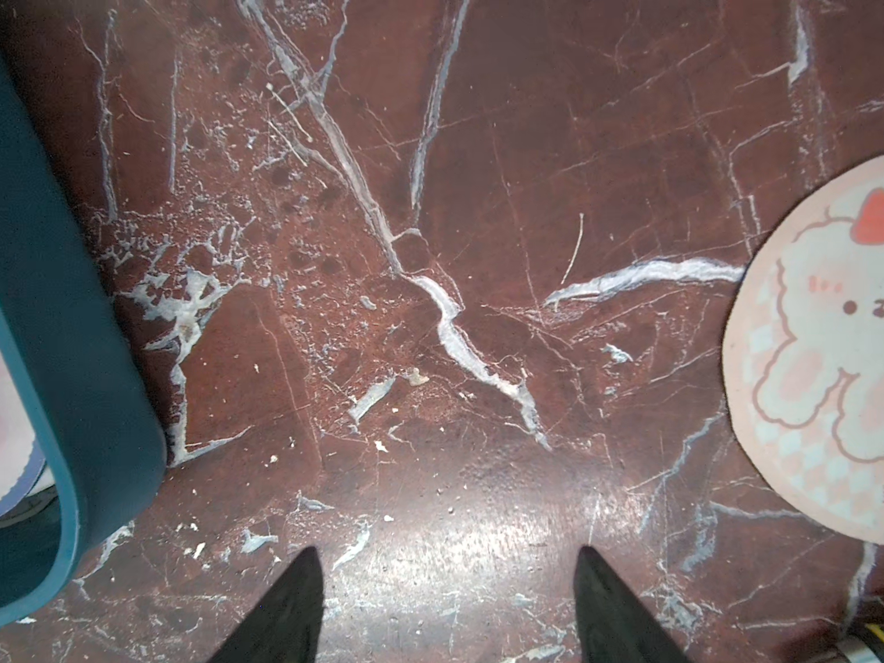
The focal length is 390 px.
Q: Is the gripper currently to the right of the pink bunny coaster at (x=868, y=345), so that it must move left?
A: no
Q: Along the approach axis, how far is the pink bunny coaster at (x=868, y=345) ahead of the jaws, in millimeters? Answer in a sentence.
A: Only counting the approach direction, the pink bunny coaster at (x=868, y=345) is forward of the fingertip plane by 107 millimetres.
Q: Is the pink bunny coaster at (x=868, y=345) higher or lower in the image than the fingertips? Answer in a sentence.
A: In the image, the pink bunny coaster at (x=868, y=345) appears higher than the fingertips.
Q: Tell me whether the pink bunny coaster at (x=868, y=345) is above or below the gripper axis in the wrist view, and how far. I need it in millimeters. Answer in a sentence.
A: To bring the jaws onto the pink bunny coaster at (x=868, y=345) vertically in the wrist view, the gripper should travel 3 millimetres up.
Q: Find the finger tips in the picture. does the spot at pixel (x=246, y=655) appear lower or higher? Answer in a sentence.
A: The spot at pixel (x=246, y=655) is lower in the picture.
